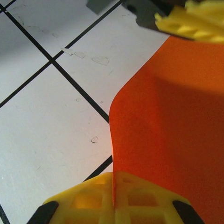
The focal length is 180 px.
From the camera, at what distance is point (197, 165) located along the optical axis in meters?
0.112

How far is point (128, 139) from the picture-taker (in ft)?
0.414

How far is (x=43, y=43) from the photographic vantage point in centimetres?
17.2

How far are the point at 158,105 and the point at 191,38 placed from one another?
5.1 centimetres

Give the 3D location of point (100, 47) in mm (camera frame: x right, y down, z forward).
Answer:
(-10, -55, 158)

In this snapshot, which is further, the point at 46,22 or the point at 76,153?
the point at 46,22

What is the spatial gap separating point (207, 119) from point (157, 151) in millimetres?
38

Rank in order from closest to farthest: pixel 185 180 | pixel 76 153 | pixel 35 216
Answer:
pixel 35 216, pixel 185 180, pixel 76 153

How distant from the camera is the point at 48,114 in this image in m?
0.146

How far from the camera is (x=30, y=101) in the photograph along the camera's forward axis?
15.3 cm

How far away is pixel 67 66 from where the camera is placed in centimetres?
15.8

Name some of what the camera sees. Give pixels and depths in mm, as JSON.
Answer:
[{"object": "sheet", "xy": [194, 116], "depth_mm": 121}]

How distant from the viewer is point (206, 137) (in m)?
0.116

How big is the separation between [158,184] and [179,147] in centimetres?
2.7

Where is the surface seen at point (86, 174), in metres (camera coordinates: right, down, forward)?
(-0.017, 0.043, 0.125)

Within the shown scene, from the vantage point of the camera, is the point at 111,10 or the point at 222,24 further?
the point at 111,10

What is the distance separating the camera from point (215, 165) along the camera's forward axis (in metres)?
0.110

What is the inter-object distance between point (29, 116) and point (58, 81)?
37mm
